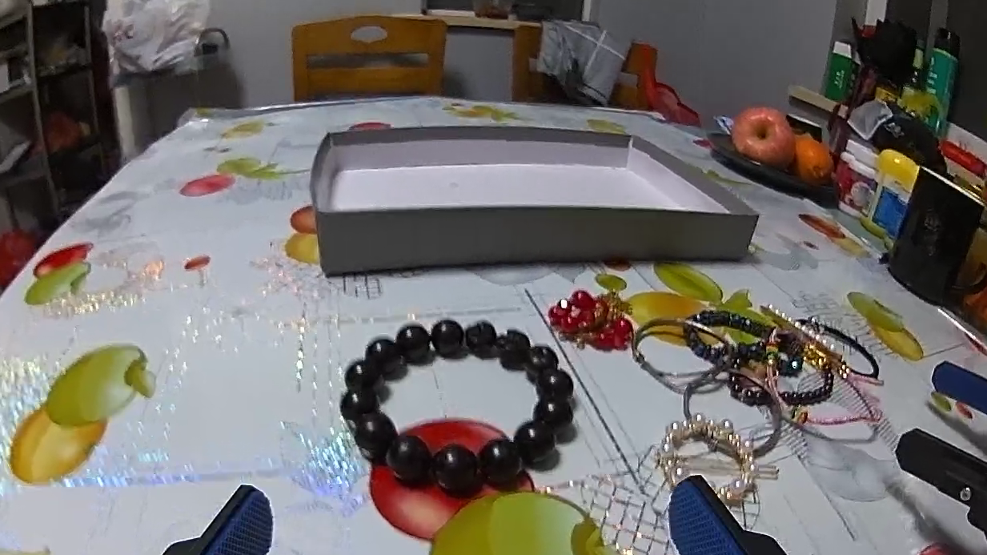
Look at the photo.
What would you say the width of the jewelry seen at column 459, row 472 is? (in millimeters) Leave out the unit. 82
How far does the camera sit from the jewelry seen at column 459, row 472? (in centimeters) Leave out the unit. 15.1
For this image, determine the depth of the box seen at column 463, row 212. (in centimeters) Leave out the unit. 24.9
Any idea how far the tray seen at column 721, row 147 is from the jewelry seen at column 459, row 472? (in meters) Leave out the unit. 0.603
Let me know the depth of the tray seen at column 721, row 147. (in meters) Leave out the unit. 0.551
